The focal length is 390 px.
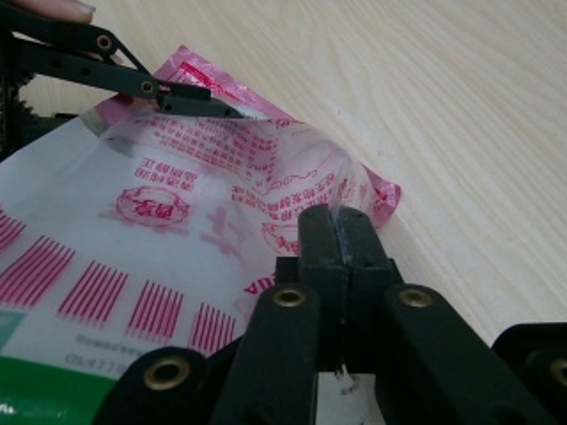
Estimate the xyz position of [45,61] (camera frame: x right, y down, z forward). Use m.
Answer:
(-0.089, -0.057, 0.146)

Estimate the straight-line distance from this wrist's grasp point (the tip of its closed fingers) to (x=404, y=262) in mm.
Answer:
134

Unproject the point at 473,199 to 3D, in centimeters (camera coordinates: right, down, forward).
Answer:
(12.1, -0.8, 23.9)

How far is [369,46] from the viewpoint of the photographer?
0.285 m

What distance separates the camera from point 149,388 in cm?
5.4

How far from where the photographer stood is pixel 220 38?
298 millimetres

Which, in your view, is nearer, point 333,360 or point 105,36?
point 333,360

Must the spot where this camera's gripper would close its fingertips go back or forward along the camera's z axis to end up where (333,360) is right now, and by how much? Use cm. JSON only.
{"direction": "back", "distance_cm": 3.1}

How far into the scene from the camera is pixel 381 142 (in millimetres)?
257

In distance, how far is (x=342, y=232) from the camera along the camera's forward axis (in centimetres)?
9.6

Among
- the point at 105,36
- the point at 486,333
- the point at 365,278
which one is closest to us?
the point at 365,278

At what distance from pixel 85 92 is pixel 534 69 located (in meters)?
0.329

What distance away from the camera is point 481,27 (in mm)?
285

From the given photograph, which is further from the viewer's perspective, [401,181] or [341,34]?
[341,34]

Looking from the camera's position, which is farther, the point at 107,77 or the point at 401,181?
the point at 401,181

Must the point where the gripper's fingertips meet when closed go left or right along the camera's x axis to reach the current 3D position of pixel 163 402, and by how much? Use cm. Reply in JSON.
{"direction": "left", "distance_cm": 2.9}

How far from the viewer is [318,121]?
10.48 inches

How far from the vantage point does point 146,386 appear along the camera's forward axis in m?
0.054

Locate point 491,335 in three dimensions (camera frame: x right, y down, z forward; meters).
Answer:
(0.117, 0.069, 0.211)

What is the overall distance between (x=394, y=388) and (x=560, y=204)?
0.229 m

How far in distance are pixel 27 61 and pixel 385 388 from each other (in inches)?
6.34

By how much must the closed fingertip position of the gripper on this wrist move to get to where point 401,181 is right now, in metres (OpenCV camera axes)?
(0.064, -0.027, 0.135)

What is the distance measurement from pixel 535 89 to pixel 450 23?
80 mm

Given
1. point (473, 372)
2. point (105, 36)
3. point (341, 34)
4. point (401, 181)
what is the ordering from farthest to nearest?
point (341, 34) → point (401, 181) → point (105, 36) → point (473, 372)

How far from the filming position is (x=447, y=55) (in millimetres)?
278

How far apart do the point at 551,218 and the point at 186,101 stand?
0.224 metres

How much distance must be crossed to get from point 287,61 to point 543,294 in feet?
0.750
